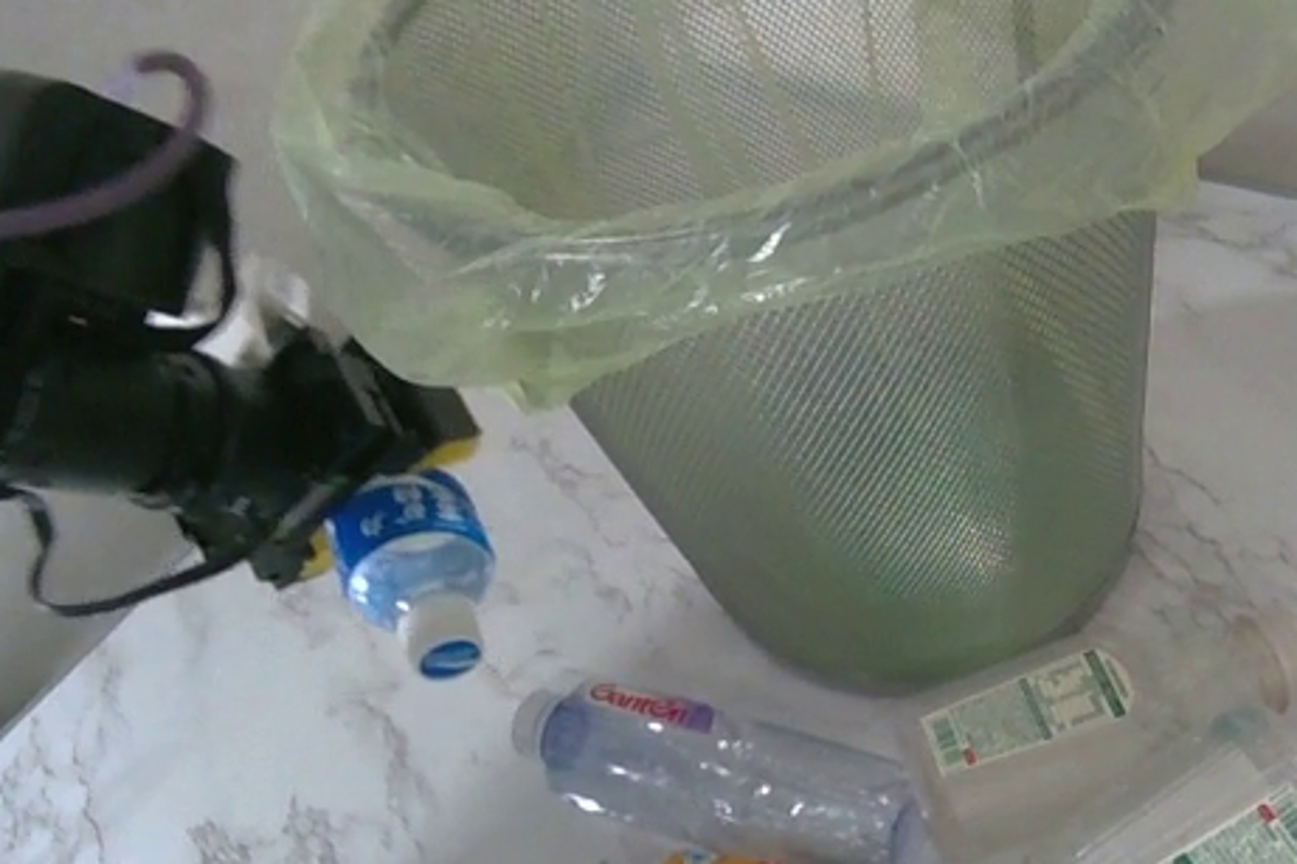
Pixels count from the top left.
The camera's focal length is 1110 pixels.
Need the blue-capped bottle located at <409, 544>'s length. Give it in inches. 3.4
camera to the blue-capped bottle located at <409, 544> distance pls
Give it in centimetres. 44.5
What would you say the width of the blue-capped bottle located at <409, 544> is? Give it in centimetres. 5.6
